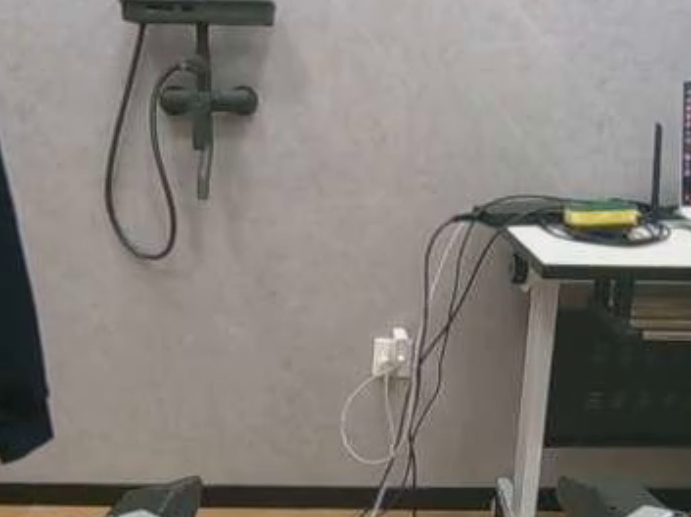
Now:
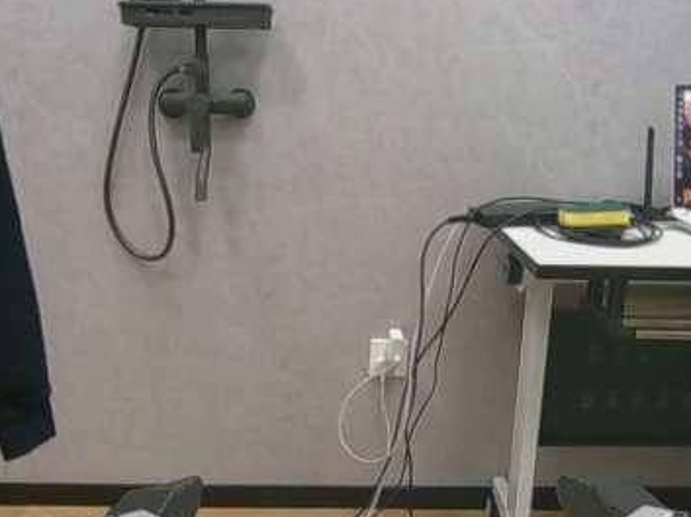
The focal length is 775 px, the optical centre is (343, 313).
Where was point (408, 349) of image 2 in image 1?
[411, 349]
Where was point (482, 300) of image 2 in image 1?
[487, 300]
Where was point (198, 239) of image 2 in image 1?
[200, 238]
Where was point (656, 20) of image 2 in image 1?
[664, 16]
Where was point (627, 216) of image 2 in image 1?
[634, 215]
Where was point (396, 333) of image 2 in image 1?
[400, 333]
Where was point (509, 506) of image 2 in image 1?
[514, 507]
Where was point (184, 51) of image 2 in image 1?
[186, 48]
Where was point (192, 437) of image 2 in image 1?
[194, 437]
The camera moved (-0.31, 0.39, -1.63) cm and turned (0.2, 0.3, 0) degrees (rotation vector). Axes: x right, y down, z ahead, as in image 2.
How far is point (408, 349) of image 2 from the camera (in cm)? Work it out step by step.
Same point in image 1: (411, 349)
Lens distortion: small
Corrected for the turn = (411, 349) rotated by (-0.2, -0.3, 0) degrees = (407, 352)
Shift in y = 352 - 349 = 3 px, too small to triangulate
Depth ≈ 172.5 cm
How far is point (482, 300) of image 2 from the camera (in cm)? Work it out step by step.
Same point in image 1: (487, 300)
Lens distortion: small
Corrected for the turn = (487, 300) rotated by (-0.2, -0.3, 0) degrees = (483, 303)
Shift in y = 303 - 300 = 3 px, too small to triangulate
Depth ≈ 169.3 cm
